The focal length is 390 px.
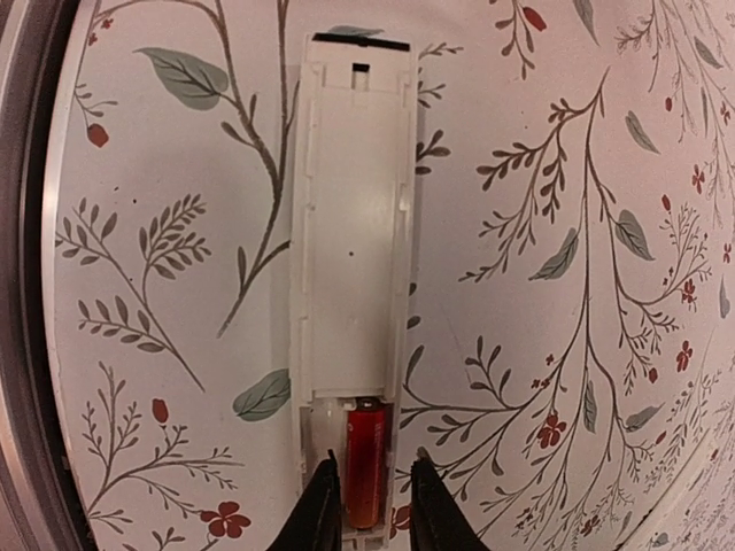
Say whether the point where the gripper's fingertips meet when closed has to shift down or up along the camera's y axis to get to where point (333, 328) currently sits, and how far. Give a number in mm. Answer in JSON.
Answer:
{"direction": "up", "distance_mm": 39}

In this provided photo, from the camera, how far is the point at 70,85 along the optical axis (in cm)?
8.8

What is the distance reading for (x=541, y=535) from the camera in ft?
0.496

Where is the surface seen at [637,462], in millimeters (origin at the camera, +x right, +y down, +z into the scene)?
(146, 103, 161)

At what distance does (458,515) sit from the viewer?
0.065m

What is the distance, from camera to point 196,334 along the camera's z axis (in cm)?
10.7

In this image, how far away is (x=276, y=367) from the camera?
11.4 centimetres

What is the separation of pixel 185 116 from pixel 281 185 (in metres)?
0.036

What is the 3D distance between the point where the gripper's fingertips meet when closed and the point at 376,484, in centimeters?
1.1

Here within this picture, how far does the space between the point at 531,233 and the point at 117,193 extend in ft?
0.436

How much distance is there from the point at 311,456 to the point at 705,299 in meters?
0.210

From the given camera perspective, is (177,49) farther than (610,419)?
No

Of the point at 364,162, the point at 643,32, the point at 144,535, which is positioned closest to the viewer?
the point at 364,162

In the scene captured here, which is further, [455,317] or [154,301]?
[455,317]

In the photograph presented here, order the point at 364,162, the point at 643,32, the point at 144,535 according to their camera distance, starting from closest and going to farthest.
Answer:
the point at 364,162 < the point at 144,535 < the point at 643,32

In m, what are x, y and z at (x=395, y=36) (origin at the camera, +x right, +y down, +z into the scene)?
(0.008, -0.075, 0.109)

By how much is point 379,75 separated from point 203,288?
75 mm

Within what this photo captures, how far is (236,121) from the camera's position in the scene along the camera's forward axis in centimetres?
10.2

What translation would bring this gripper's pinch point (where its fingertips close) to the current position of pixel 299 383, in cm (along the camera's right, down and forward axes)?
(-1.9, -2.5, 0.0)

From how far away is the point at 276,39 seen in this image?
10.1 cm

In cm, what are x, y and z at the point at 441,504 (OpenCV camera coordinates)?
(1.5, 4.7, 6.9)

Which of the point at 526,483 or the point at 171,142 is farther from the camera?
the point at 526,483

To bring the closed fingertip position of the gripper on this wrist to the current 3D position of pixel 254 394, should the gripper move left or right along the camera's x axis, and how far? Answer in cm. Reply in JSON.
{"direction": "left", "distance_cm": 3.7}

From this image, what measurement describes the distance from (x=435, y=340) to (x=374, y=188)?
5.7 cm

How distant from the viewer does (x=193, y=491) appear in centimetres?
11.2

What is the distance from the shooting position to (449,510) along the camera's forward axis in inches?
2.63

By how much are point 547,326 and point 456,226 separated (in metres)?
0.053
